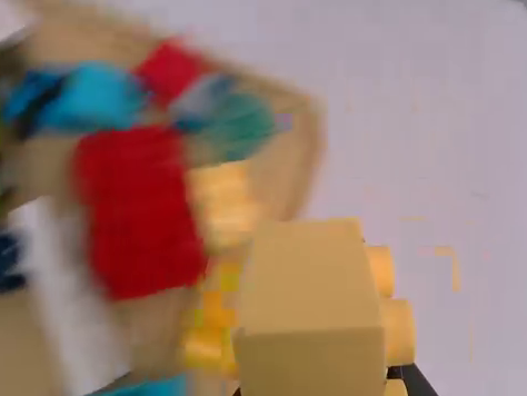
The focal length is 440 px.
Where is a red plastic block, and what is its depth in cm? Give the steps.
Position in the image: (146, 245)
Edge pixels: (121, 132), (155, 291)
Size in pixels = sqrt((155 - 121)^2 + (291 - 132)^2) = 163 px
Actual size: about 9.4 cm
Distance from the camera = focal length * actual size / size in pixels = 440 * 9.4 / 163 = 25.4 cm
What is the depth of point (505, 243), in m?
0.320
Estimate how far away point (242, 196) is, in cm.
26.9
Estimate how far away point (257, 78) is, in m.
0.304
